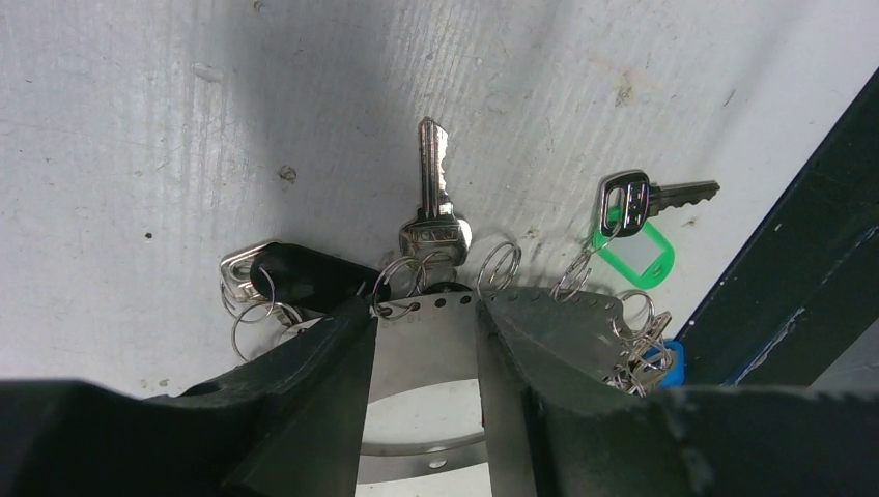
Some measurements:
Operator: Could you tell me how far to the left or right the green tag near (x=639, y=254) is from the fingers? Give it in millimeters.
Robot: Something like 88 mm right.
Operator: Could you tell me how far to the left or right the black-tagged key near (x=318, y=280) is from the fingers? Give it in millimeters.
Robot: Something like 35 mm left.
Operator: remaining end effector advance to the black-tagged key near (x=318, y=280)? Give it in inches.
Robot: The black-tagged key near (x=318, y=280): 0.3 in.
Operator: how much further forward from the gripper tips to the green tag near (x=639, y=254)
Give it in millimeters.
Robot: It's 37 mm.
